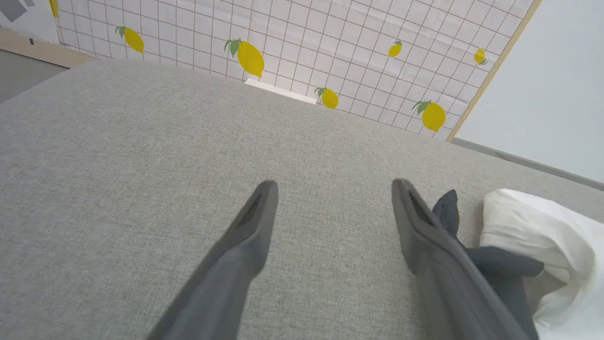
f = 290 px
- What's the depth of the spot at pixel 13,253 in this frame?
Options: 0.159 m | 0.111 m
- 0.159 m
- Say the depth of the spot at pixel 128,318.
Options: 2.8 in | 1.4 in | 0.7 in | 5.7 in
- 5.7 in
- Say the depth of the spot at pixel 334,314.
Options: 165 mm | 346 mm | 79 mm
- 165 mm
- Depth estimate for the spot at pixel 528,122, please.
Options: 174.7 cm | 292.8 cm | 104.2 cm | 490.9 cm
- 104.2 cm
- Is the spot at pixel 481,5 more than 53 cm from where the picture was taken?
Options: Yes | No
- Yes
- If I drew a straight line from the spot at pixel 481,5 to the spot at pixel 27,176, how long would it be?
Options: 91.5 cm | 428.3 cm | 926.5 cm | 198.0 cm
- 91.5 cm
